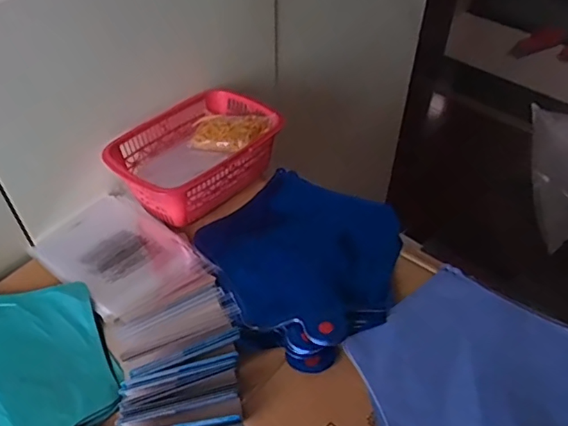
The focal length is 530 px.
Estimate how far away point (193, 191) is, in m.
0.659
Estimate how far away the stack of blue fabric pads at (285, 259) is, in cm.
61.3
